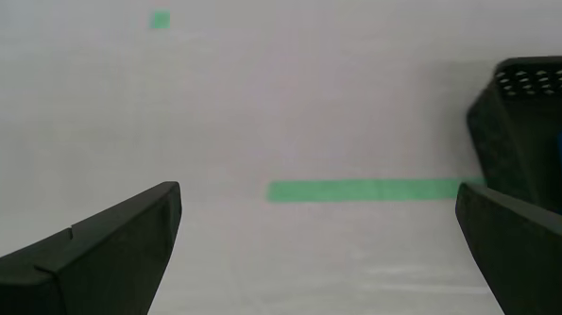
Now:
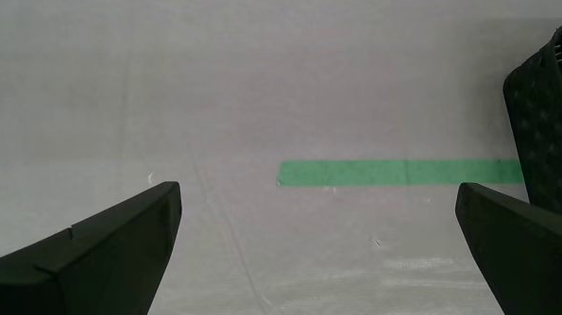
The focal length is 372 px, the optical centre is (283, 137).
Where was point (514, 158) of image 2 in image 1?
[477, 174]
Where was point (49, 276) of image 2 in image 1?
on the gripper
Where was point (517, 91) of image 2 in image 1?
[474, 118]
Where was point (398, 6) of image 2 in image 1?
[370, 52]
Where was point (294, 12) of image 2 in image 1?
[282, 59]
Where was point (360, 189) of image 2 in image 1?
[339, 204]
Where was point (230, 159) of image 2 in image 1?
[227, 180]
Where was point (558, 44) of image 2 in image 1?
[504, 79]
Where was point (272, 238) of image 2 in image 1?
[262, 247]
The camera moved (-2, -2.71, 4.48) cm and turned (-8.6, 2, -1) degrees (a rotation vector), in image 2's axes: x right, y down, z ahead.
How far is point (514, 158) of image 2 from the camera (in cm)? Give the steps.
Match in image 1: (477, 174)
Lens distortion: small
With the camera's turn undone = (477, 174) rotated by (8.6, -2, 1) degrees = (460, 121)
Shift in x = 460 - 514 = -54 px
Pixels from centre = 460 - 283 = 177 px
Depth = (focal length * move right - pixels from centre * move ahead) / shift = (372 * (-2) - 177 * 4.48) / (-54) = (-744 - 792.96) / (-54) = -1536.96 / (-54) = 28.5 cm
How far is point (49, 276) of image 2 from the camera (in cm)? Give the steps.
Match in image 1: it moves with the camera, so can't triangulate
Estimated depth: about 5.6 cm
